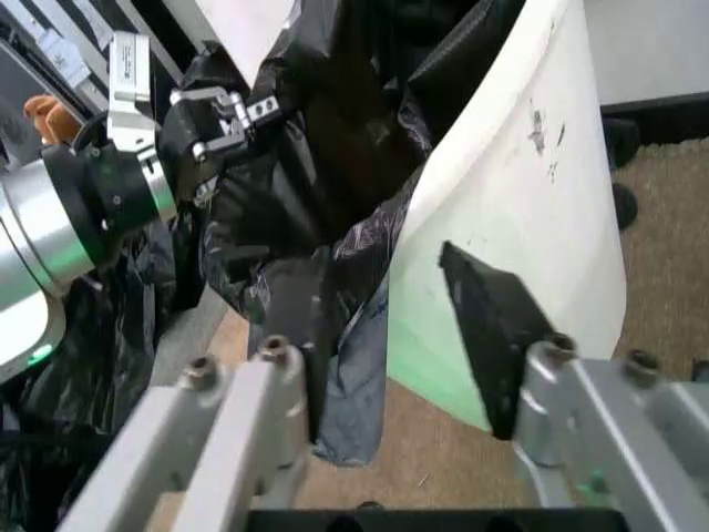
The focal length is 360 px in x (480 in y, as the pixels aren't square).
By what amount is the spot at pixel (376, 77) deeper than the spot at pixel (197, 182)? (Unit: cm)
6.0

At what distance from the camera does the spot at pixel (411, 442) appear? (Unit: cm)
46.6

Tell me how far into the scene the spot at pixel (198, 162) sits, measured from the camera. (Unit: cm)
25.6

Work out how far the spot at pixel (102, 294) is from the camera's viewpoint. (Unit: cm)
92.6

